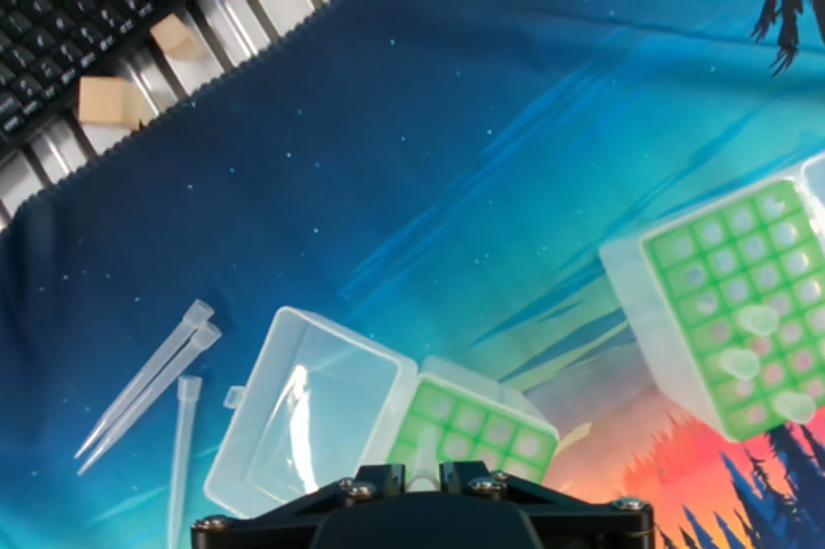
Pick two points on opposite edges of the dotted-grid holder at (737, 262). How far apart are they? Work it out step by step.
Real size ≈ 12.1 cm
Opposite edges: (715, 209), (807, 420)
Size in pixels = sqrt((807 - 715)^2 + (420 - 209)^2) = 230 px
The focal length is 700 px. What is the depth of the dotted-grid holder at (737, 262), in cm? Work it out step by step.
Depth = focal length * real size / size in pixels = 700 * 12.1 / 230 = 36.8 cm
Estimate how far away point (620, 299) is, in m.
0.516
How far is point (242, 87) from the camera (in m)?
0.516
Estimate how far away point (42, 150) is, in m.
0.520
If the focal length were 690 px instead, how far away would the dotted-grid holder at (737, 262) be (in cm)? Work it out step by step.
Depth = focal length * real size / size in pixels = 690 * 12.1 / 230 = 36.3 cm
